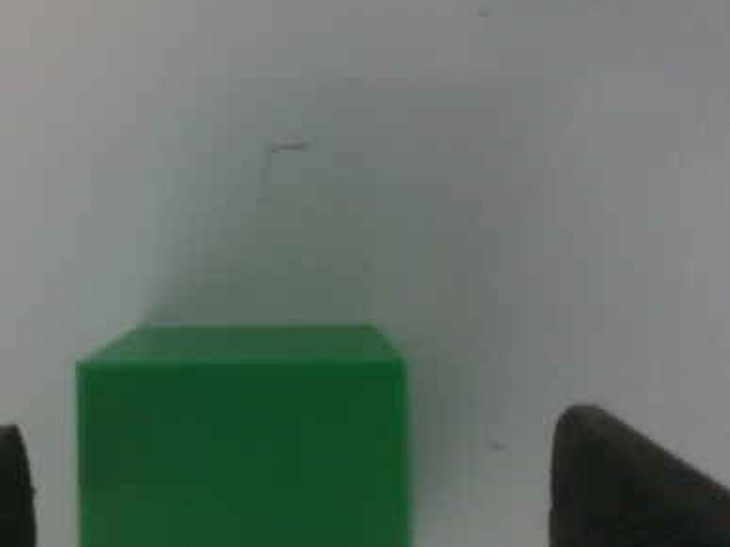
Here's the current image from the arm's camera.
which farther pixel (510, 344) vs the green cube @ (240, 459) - Pixel (510, 344).
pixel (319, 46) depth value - 176 millimetres.
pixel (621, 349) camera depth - 184 millimetres.
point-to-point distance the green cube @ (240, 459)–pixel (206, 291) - 48 millimetres.
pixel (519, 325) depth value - 181 millimetres.
